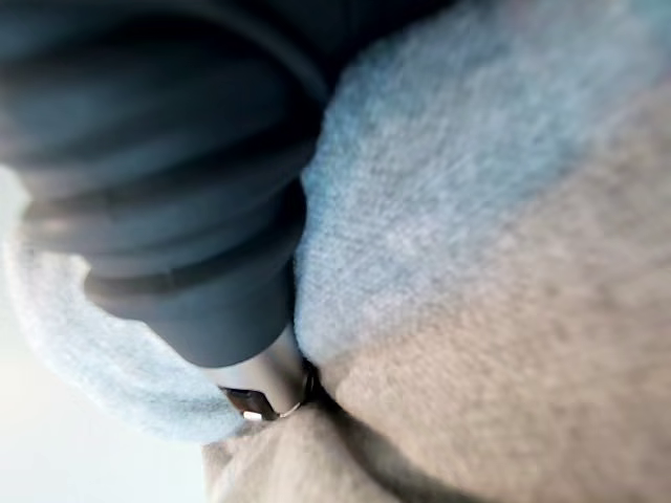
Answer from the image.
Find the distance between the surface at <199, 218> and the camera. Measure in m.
0.054 m.

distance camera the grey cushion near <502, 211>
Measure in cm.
4.8 cm.

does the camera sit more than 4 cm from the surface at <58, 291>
Yes.

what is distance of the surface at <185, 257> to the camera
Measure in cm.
5.9 cm.

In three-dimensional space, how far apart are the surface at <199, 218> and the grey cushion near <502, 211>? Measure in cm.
4.9 cm.

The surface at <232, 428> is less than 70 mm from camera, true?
No.

